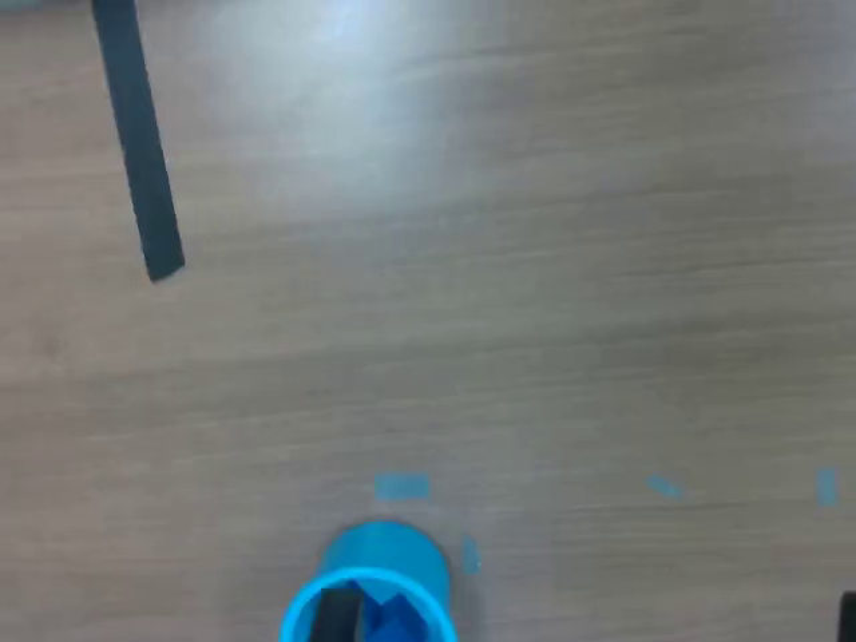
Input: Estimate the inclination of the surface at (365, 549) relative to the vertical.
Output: ~7 deg
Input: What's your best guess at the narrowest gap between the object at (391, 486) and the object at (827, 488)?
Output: ~23cm
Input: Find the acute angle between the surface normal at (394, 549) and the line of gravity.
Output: ~83 deg
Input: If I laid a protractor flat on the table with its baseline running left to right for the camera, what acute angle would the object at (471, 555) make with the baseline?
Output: ~89 deg
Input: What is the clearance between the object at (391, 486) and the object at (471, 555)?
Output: ~4cm
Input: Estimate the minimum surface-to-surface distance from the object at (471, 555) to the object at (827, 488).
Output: ~20cm
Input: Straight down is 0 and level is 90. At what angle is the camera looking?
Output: ~15 deg
